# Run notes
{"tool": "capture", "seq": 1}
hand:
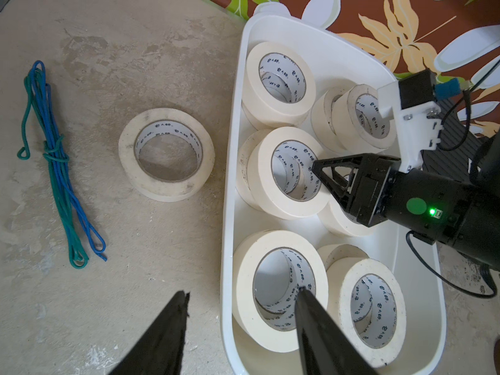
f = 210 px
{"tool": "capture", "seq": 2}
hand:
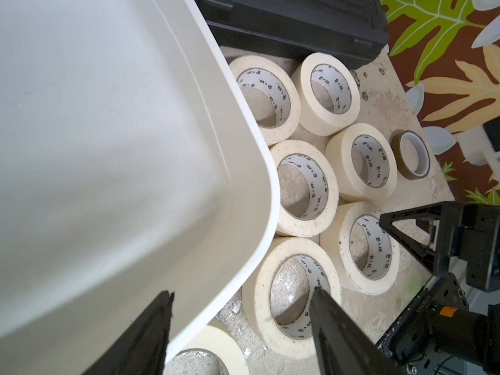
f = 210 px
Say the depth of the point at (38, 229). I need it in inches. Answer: ~7.2 inches.
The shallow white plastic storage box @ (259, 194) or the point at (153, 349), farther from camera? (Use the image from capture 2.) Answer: The shallow white plastic storage box @ (259, 194).
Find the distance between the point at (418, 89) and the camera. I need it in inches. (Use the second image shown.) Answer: ~20.4 inches.
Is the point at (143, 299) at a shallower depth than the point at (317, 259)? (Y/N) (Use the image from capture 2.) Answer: Y.
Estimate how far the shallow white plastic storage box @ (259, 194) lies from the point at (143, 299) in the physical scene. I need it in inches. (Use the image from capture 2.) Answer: ~5.6 inches.
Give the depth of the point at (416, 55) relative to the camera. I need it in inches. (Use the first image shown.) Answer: ~18.1 inches.
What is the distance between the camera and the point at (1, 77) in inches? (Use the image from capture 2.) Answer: ~7.6 inches.
